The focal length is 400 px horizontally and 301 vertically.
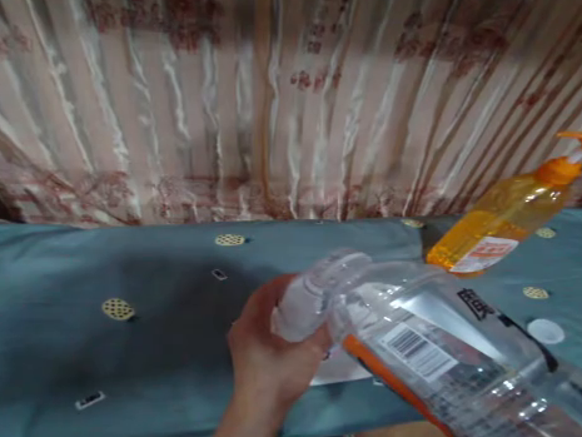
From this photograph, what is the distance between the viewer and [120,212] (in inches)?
38.74

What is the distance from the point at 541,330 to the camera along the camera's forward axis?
19.49 inches

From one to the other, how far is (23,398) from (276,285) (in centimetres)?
27.0

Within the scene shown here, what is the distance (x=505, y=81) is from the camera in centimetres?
91.7

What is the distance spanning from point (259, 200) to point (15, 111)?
1.724 feet

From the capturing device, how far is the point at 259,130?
0.877 m

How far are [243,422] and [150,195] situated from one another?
32.57 inches

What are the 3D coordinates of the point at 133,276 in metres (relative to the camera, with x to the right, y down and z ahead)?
(-0.188, 0.093, 0.469)

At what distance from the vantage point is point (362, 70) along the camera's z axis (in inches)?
35.15

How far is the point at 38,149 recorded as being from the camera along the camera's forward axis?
848 mm

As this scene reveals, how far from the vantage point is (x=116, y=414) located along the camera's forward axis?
13.12 inches

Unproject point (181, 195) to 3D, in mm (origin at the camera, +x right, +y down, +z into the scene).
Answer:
(-264, -68, 981)

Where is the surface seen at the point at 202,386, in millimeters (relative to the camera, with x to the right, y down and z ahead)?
(-87, 219, 371)

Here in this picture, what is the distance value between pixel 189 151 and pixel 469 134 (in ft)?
2.156

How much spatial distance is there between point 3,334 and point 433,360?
416 millimetres

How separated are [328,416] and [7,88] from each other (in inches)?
34.58

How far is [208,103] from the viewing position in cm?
87.0

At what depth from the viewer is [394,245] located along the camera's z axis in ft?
1.982
